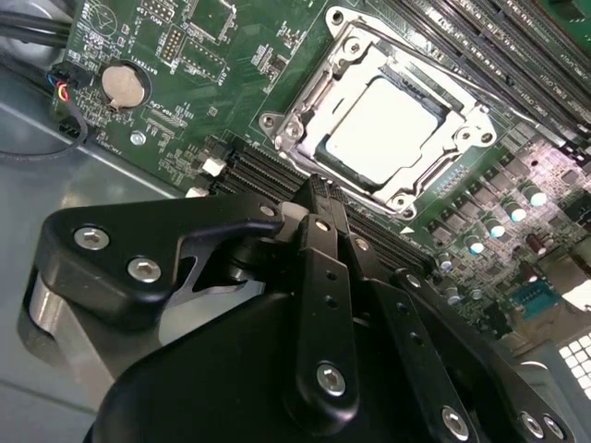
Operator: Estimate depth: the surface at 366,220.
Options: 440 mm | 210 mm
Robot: 210 mm
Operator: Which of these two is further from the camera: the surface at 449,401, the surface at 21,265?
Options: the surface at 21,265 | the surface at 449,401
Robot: the surface at 21,265
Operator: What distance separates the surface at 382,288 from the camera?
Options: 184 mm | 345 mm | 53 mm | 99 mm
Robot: 99 mm
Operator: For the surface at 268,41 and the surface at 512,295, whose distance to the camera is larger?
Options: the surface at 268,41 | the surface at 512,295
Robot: the surface at 512,295
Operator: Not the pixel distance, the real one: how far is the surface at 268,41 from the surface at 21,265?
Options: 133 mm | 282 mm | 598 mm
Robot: 133 mm
